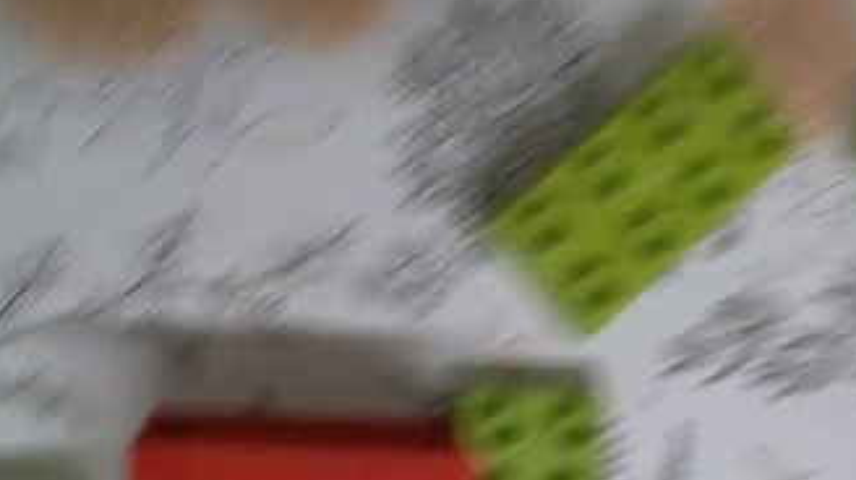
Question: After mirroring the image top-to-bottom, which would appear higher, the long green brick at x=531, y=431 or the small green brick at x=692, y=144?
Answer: The long green brick.

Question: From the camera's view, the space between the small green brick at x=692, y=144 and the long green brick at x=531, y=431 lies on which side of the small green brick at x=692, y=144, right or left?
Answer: Left.

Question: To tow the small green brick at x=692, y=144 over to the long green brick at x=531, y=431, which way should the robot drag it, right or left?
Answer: Left.

